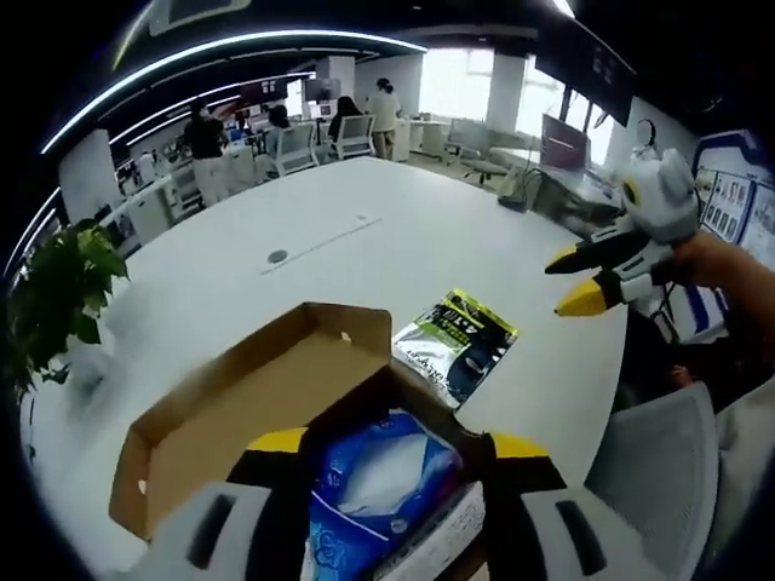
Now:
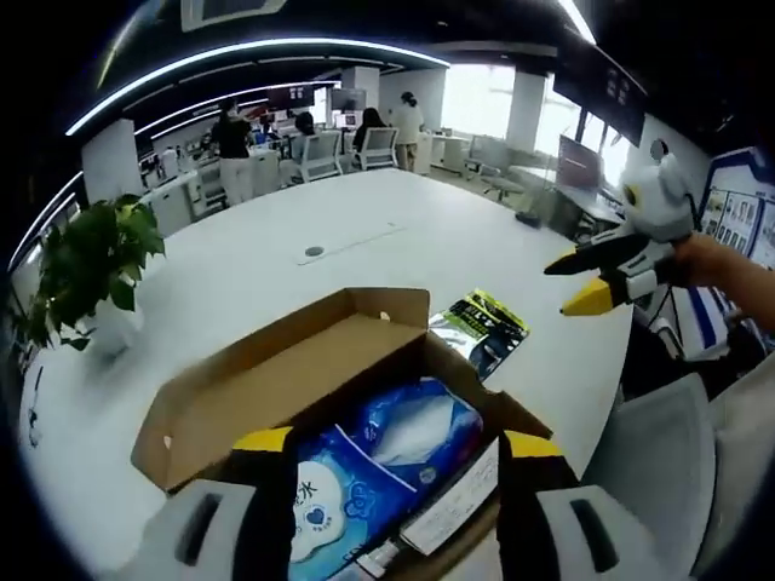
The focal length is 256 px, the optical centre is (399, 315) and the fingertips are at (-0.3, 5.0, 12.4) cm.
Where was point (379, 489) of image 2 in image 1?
[347, 540]
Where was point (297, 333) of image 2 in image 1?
[257, 357]
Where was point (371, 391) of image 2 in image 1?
[331, 433]
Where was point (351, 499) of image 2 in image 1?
[320, 547]
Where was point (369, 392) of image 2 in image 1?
[331, 434]
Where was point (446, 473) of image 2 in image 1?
[419, 521]
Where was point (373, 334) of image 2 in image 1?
[334, 360]
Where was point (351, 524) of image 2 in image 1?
[323, 572]
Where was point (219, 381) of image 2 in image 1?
[188, 415]
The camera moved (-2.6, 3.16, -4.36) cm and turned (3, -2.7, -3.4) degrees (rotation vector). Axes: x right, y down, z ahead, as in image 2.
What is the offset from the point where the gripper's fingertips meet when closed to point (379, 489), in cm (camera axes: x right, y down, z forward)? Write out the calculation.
In image 1: (347, 540)
Lens distortion: too large to triangulate
Depth by eye ≈ 17.0 cm
Right of the camera ≈ -1.6 cm
Down from the camera ≈ 13.9 cm
Offset = (right, down, depth) − fingertips = (-1.6, 13.9, 17.0) − (-0.3, 5.0, 12.4) = (-1.3, 8.9, 4.6) cm
Between the fingers? no
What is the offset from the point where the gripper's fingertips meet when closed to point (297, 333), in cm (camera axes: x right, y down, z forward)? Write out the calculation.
In image 1: (257, 357)
Lens distortion: too large to triangulate
Depth by eye ≈ 31.4 cm
Right of the camera ≈ -13.3 cm
Down from the camera ≈ 2.3 cm
Offset = (right, down, depth) − fingertips = (-13.3, 2.3, 31.4) − (-0.3, 5.0, 12.4) = (-13.0, -2.7, 19.0) cm
Between the fingers? no
